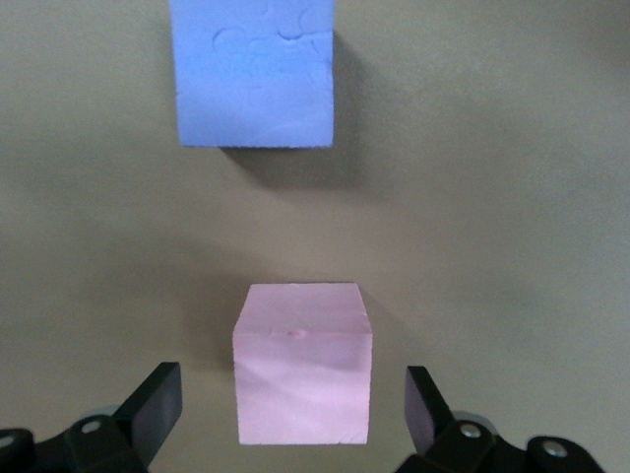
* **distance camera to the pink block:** 6 in.
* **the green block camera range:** Not in this picture.
